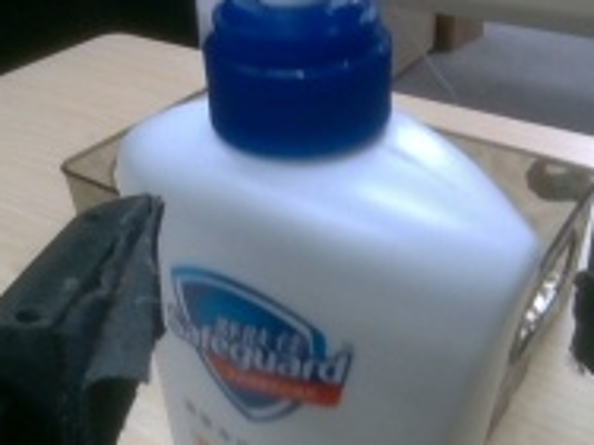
Depth check: is the point at (418,55) in front of the point at (251,443) from the camera's point of view? Yes or no?
Answer:
No.
I wonder if the point at (159,23) is further away from the camera than the point at (396,430). Yes or no?
Answer:
Yes.
distance camera the point at (118,1)
Answer in centimetres. No need to be exact. Write numbers in words.
Answer:
One hundred sixty-eight centimetres.
